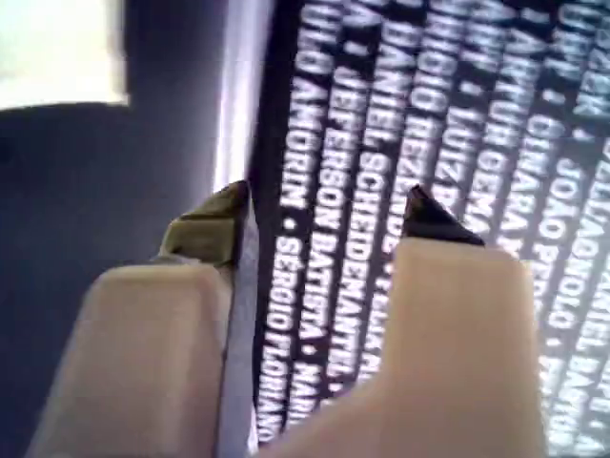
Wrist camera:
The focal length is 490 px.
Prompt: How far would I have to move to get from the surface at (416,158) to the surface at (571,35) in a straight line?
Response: Best guess: 20.0cm.

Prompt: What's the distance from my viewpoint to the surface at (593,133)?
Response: About 52.2cm from the camera.

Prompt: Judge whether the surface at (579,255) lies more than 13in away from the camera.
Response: yes

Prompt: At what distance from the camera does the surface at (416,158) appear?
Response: It's 56.2cm away.

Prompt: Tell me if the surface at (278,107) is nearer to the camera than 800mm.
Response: yes

